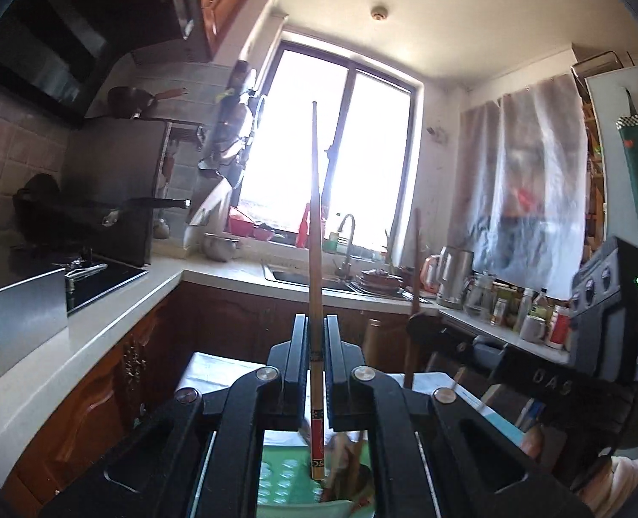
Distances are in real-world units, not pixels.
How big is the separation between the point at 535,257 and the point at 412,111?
4.836ft

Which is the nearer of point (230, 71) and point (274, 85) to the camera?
point (230, 71)

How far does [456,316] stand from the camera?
1.108 metres

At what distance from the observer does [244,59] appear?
3.245 feet

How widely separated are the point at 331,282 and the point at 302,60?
1.607 meters

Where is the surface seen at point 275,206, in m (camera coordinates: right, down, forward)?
(-0.276, -0.336, 1.644)

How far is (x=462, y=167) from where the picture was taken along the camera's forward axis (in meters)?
1.693

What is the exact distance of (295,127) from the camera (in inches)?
63.63

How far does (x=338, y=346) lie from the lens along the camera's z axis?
0.332ft

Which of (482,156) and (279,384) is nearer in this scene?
(279,384)

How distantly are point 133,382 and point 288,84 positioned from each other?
1.878 meters

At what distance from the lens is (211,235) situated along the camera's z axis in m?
1.162

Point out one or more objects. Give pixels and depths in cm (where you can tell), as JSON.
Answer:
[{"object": "wooden chopstick", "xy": [316, 247], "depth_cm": 13.3}, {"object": "green utensil holder", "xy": [281, 485]}]

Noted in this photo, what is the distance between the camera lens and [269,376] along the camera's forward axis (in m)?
0.081

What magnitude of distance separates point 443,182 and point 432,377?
1590 mm

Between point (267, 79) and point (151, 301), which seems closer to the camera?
point (151, 301)

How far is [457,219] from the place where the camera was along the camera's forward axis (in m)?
1.692

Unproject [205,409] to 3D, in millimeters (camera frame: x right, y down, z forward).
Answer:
(-35, 47, 67)
